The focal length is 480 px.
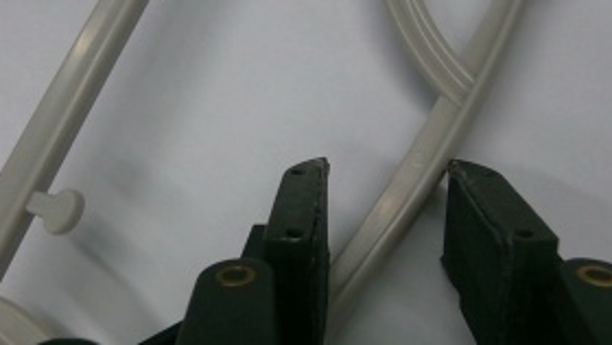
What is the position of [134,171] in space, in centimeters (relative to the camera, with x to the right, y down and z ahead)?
(-4.5, 0.0, 12.9)

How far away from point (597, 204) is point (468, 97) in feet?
0.13

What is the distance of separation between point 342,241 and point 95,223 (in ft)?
0.21

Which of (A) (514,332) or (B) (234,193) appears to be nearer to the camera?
(A) (514,332)

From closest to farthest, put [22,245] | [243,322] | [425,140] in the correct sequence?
[243,322] → [425,140] → [22,245]

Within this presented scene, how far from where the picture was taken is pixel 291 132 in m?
0.12

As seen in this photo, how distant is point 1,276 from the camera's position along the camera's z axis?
0.333 feet

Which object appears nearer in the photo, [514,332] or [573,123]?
[514,332]

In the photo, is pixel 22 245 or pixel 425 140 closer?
pixel 425 140

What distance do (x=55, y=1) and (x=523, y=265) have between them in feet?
0.51

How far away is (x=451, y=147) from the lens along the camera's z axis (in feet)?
0.33

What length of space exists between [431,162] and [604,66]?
0.06 m

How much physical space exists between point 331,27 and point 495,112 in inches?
1.99

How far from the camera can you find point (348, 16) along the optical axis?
0.435 feet

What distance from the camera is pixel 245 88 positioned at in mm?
131

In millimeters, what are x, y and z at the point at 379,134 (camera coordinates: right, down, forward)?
(19, -10, 119)

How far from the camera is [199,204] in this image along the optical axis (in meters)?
0.12

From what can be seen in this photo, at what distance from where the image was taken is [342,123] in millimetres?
122

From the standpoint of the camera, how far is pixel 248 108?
0.13m

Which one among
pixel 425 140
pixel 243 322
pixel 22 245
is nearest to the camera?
pixel 243 322

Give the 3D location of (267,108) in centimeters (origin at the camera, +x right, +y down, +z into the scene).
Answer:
(-1.0, -1.7, 12.8)

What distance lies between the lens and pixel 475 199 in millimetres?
77

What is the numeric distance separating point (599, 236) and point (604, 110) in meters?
0.03
